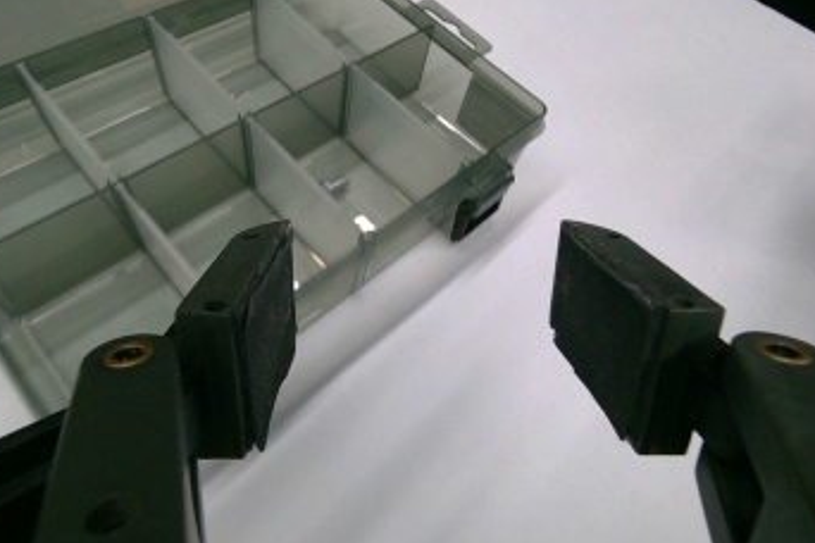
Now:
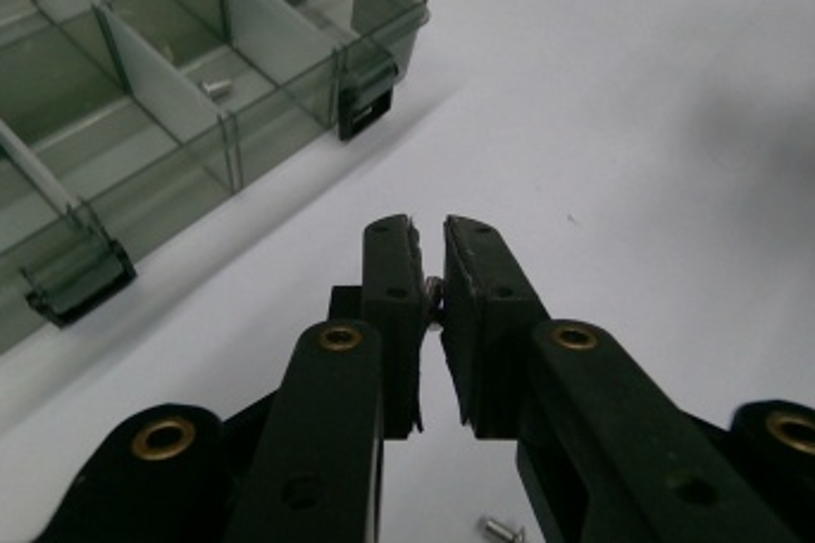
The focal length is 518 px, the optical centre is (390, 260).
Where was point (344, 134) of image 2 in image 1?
[456, 236]
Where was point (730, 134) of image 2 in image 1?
out of view
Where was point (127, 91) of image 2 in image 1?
[251, 184]
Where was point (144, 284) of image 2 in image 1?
hidden
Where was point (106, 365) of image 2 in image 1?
[235, 469]
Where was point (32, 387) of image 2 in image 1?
hidden
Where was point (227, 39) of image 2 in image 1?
[341, 132]
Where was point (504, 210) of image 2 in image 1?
hidden
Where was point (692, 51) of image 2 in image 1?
[785, 149]
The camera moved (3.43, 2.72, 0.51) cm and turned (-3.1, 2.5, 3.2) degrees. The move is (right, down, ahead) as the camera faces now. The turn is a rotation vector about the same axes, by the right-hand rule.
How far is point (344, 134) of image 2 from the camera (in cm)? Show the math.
In image 1: (456, 236)
Lens distortion: small
Corrected for the turn = (456, 236) rotated by (3.1, -2.5, -3.2) degrees = (431, 205)
Disparity in x = 431 - 344 = 87 px
Pixels from centre = 431 - 390 = 41 px
Depth = (focal length * move right - pixels from centre * move ahead) / disparity = (518 * 3.43 - 41 * 0.51) / 87 = (1776.74 - 20.91) / 87 = 1755.83 / 87 = 20.2 cm
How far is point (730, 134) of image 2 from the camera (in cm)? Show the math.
In image 1: out of view, so can't triangulate
Estimated depth: about 25.3 cm
